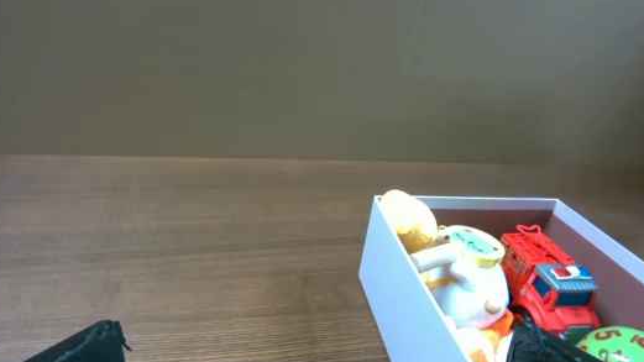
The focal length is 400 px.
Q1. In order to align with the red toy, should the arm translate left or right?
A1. right

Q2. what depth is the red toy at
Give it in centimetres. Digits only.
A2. 30.8

